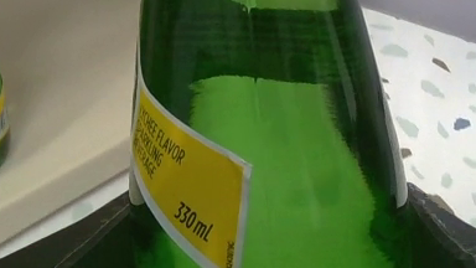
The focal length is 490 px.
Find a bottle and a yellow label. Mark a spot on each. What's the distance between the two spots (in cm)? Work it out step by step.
Bottle: at (269, 184), depth ~ 8.2 cm
Yellow label: at (192, 183), depth ~ 8.3 cm
Gap in the image plane ~ 1.3 cm
Depth gap = 8.3 - 8.2 = 0.1 cm
Distance = sqrt(gap in the image plane**2 + depth gap**2) = sqrt(1.3**2 + 0.1**2) = 1.3 cm
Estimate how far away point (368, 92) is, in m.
0.092
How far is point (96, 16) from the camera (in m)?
0.323
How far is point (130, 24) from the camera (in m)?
0.322
